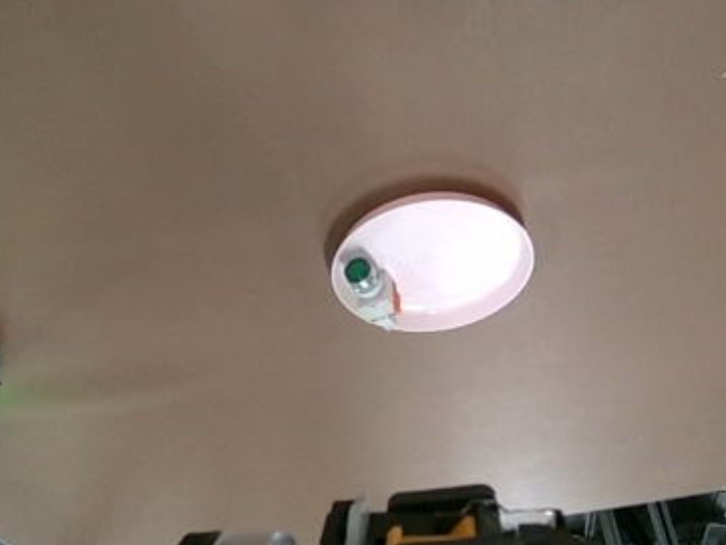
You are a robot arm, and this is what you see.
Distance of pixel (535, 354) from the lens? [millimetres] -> Its depth is about 862 millimetres.
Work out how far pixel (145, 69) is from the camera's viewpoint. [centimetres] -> Estimated at 55.2 centimetres.
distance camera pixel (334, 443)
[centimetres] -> The camera is 98.8 centimetres from pixel (334, 443).
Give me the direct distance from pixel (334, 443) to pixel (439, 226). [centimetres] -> Roughly 41.7 centimetres in a straight line.
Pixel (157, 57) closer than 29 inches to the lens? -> Yes.
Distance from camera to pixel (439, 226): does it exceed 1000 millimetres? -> No.
